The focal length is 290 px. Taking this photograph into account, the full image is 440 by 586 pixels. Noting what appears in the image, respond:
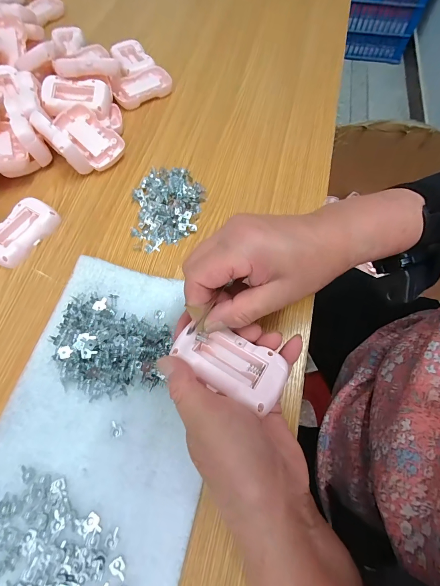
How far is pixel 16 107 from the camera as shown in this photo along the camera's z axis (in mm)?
372

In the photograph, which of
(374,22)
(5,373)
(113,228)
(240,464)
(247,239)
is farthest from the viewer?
(374,22)

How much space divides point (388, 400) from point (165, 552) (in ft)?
0.76

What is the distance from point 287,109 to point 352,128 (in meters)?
0.59

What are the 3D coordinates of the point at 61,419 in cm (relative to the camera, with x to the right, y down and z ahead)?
(-14.1, 11.3, 26.2)

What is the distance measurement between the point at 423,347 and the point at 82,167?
0.43m

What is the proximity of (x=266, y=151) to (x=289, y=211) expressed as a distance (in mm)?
96

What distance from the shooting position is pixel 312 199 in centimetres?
37.4

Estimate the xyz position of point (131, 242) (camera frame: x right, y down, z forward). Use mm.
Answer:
(-104, -59, 345)

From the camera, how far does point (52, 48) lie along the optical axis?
0.41 m

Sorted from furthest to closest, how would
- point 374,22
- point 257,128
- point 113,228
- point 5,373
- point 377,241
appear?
point 374,22, point 257,128, point 113,228, point 5,373, point 377,241

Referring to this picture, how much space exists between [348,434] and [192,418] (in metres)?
0.21

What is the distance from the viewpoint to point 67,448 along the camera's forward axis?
0.25 m

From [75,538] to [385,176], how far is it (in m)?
1.21

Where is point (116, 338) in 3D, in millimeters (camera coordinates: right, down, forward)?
(-95, 42, 270)

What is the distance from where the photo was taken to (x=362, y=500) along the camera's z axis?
0.930ft

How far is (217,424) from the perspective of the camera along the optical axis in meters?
0.17

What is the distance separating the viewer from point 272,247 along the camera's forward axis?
192mm

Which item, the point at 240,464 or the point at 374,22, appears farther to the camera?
the point at 374,22

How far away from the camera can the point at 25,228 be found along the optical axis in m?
0.34

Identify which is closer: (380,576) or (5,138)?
(380,576)

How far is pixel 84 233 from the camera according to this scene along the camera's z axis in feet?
1.14

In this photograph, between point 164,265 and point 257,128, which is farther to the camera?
point 257,128
